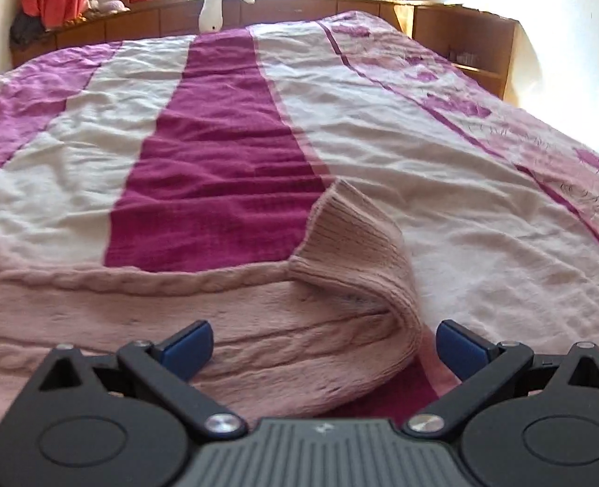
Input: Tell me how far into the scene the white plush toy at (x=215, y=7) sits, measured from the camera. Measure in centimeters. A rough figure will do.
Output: 181
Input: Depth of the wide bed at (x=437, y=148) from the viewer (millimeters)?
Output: 320
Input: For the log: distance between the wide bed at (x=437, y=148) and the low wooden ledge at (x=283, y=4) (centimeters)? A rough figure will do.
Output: 222
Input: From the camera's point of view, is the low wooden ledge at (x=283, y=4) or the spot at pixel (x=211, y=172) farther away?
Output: low wooden ledge at (x=283, y=4)
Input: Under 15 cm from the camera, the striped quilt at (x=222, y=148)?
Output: No.
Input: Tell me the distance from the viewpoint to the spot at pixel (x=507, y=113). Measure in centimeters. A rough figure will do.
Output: 48
